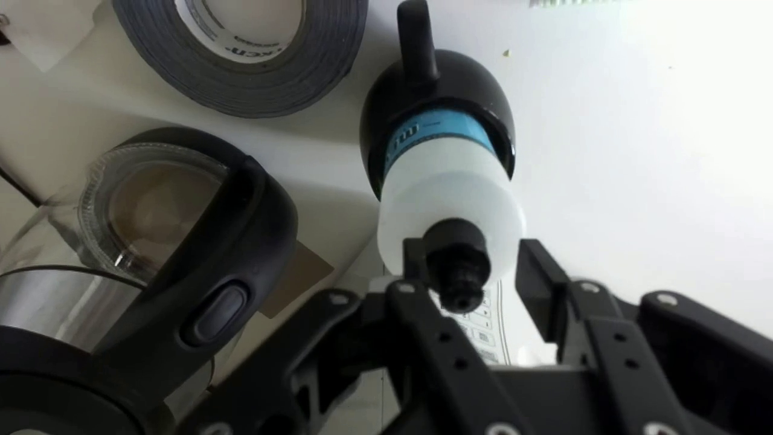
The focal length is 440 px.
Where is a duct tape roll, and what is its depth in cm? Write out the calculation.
Position in the image: (253, 77)
Edges: (144, 58), (354, 58)
Size in the image = 354 - 144 = 210 px
Physical size ≈ 13.5 cm
Distance from the camera = focal length * physical size / size in the image = 440 * 13.5 / 210 = 28.3 cm
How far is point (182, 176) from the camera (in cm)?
34.1
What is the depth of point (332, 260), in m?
0.446
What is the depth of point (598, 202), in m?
0.408
